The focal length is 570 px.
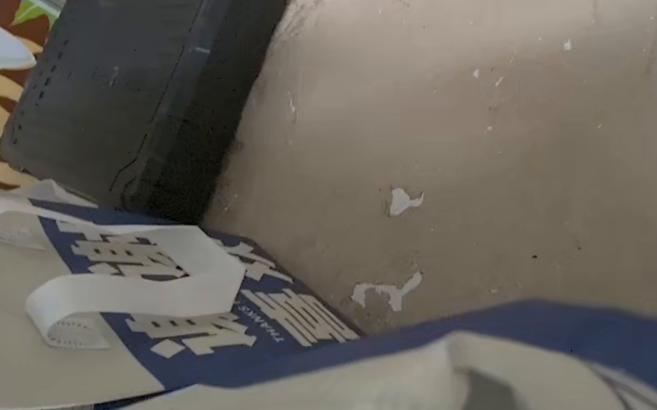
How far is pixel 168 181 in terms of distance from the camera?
53.8 cm

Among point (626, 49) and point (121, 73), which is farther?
point (121, 73)

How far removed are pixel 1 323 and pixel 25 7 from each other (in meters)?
0.741

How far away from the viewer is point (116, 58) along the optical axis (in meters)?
0.632

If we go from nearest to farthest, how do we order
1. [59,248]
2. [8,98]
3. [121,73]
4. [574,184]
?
[59,248] → [574,184] → [121,73] → [8,98]

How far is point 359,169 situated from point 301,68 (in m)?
0.137

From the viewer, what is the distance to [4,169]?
810 mm

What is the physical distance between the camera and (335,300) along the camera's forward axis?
45.6 cm

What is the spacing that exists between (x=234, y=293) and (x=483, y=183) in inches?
7.34

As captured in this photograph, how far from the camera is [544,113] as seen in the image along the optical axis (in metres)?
0.389

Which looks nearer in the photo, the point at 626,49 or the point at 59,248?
the point at 59,248

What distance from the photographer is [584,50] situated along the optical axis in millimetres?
384

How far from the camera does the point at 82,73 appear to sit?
67.5cm

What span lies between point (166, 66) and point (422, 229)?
30.6 cm

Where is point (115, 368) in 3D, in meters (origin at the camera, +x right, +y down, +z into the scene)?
(-0.092, 0.066, 0.264)

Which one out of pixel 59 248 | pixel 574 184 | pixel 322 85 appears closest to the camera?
pixel 59 248

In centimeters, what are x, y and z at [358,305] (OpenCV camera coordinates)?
(2.5, 7.0, 44.2)

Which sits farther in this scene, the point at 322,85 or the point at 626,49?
the point at 322,85

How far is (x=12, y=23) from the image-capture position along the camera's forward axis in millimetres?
830

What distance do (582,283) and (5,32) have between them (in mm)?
826

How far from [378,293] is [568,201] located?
0.152m

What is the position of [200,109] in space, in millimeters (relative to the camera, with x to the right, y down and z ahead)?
(-120, -87, 546)

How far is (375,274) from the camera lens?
44.0 centimetres
